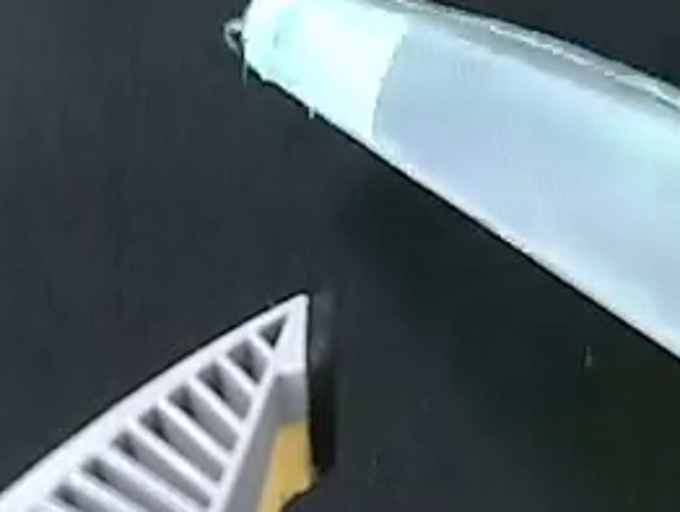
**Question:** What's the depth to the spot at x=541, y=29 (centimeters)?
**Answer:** About 34.2 centimeters

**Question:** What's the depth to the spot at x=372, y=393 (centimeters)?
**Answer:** About 31.2 centimeters

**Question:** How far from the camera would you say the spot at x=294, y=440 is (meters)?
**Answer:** About 0.120 meters

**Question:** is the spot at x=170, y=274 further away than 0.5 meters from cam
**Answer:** No

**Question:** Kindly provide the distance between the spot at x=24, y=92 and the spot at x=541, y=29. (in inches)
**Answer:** About 5.9 inches

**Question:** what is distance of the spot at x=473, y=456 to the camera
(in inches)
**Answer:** About 12.1 inches

